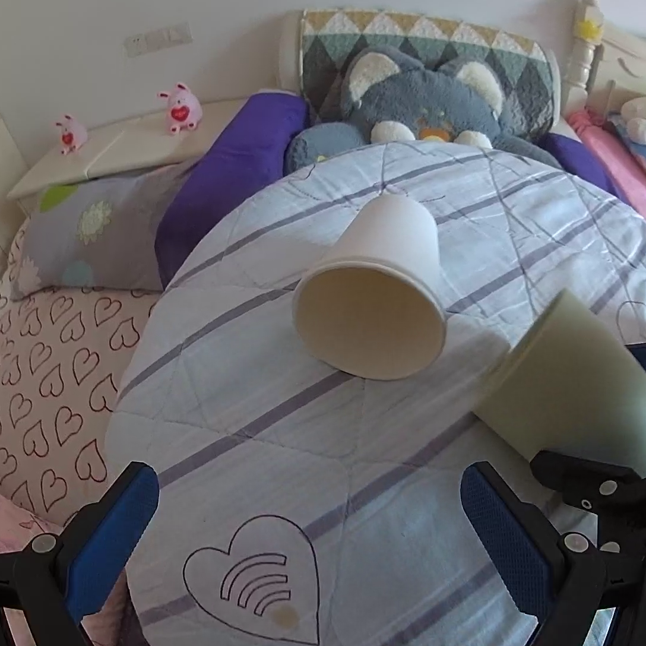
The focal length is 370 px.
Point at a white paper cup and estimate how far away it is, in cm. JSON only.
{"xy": [366, 310], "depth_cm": 17.2}
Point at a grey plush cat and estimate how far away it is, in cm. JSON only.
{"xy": [392, 98], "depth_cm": 63.8}
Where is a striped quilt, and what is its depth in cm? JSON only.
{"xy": [310, 557], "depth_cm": 15.1}
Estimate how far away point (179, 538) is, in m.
0.157
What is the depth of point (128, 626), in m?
0.423
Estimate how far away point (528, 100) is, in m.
0.628
